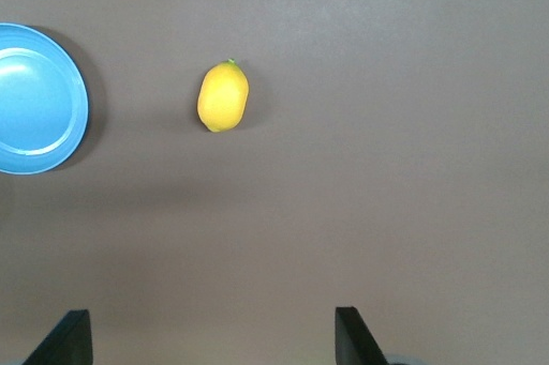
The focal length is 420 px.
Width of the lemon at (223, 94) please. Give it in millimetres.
Best guess: 57 mm.

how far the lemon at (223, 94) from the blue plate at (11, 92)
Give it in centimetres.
About 29.3 cm apart.

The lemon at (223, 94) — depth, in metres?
The camera is 0.499 m from the lemon at (223, 94).

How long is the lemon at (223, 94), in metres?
It's about 0.095 m long.

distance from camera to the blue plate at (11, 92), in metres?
Around 0.553 m.

